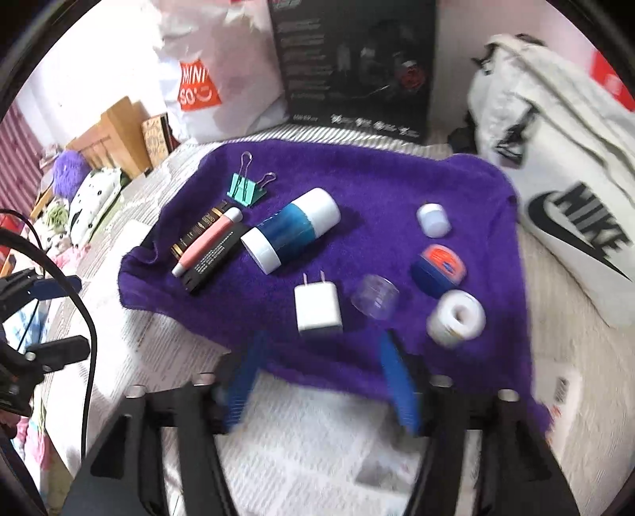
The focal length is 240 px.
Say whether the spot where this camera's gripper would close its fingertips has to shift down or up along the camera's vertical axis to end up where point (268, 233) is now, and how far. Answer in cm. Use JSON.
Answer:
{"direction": "up", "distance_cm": 6.3}

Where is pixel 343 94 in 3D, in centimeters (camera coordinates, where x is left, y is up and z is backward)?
(-2.7, 23.6, -26.7)

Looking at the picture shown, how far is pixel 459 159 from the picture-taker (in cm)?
21.0

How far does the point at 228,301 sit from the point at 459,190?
0.773 feet

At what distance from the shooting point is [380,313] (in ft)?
0.524

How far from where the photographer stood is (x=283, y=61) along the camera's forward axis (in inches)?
9.60

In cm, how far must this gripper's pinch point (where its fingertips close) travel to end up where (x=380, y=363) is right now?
5.0

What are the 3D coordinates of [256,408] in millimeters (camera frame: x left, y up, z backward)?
(46, -96, -146)

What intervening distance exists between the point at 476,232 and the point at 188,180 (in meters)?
0.309

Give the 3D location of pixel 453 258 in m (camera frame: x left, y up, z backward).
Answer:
(-0.098, 0.008, -0.164)

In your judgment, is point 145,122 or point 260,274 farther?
point 145,122

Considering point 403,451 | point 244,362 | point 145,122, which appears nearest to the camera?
point 244,362

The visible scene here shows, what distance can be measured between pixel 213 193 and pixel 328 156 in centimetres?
13.7

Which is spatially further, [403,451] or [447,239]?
[447,239]

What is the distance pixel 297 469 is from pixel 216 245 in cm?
19.1

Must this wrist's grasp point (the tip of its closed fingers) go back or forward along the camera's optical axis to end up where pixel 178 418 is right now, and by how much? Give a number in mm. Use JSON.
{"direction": "back", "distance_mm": 77}

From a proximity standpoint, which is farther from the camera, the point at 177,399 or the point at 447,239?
the point at 447,239

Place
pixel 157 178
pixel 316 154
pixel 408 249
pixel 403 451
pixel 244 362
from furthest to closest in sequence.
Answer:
1. pixel 157 178
2. pixel 316 154
3. pixel 408 249
4. pixel 403 451
5. pixel 244 362

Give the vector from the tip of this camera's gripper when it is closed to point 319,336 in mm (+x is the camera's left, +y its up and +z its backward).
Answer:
(3, -10, -36)

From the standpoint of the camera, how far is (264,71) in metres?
0.256

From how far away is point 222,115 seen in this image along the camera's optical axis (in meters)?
0.286

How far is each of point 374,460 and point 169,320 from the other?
201 mm

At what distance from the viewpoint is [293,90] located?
0.937ft

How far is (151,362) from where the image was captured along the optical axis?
0.548ft

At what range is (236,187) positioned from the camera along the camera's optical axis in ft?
0.791

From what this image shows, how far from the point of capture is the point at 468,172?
0.642ft

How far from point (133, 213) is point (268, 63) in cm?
29.9
